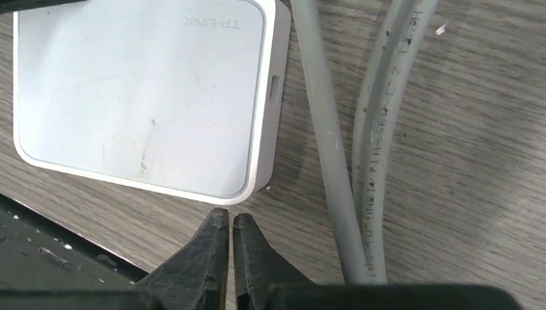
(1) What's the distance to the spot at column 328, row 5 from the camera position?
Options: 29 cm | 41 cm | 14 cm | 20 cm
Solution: 14 cm
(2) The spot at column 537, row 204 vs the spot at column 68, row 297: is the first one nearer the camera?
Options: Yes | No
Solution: No
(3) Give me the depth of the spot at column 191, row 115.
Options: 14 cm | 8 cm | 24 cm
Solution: 14 cm
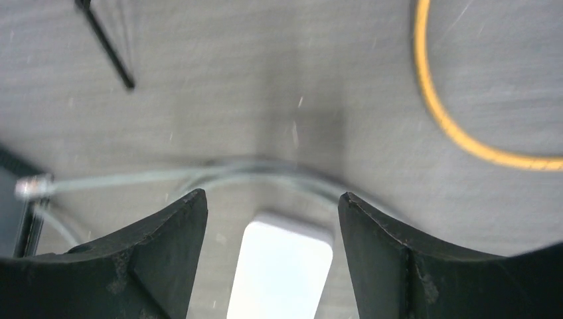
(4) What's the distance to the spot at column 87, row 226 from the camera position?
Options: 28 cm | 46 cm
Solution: 28 cm
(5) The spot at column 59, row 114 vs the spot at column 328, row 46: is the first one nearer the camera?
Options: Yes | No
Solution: No
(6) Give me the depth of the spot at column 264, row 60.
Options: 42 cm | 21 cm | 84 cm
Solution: 21 cm
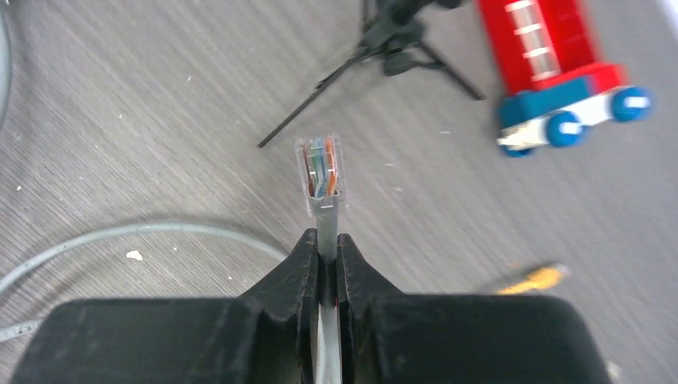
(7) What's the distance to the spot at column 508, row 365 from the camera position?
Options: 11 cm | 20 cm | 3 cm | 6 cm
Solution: 3 cm
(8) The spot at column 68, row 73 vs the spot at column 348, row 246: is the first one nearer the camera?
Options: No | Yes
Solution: No
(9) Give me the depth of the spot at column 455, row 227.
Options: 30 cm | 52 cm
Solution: 30 cm
